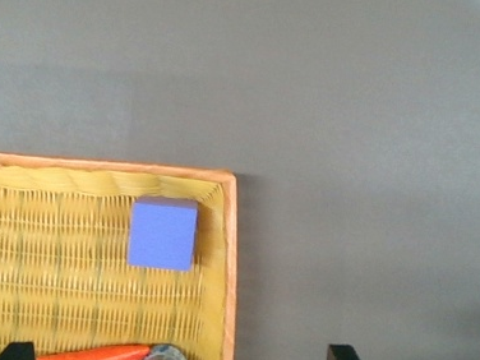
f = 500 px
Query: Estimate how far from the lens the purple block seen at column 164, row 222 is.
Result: 18 in.
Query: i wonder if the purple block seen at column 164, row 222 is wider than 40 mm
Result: Yes.
